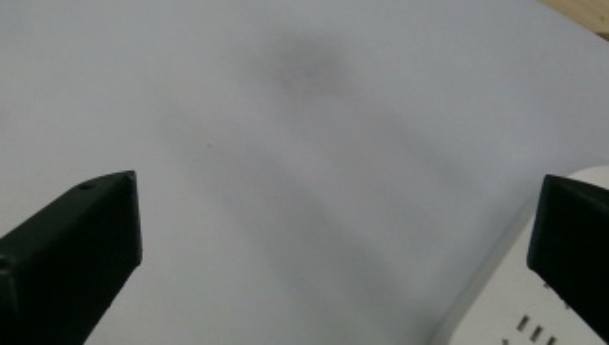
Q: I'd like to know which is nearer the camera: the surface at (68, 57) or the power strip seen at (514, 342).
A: The power strip seen at (514, 342) sits closer.
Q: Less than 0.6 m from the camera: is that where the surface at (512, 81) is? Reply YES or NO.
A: YES
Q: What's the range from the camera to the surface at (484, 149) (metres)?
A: Approximately 0.249 m.
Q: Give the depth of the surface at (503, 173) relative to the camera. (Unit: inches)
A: Estimated at 9.5 in.
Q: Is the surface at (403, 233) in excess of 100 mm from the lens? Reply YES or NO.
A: YES
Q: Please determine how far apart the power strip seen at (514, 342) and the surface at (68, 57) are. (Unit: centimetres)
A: About 31.5 cm apart.
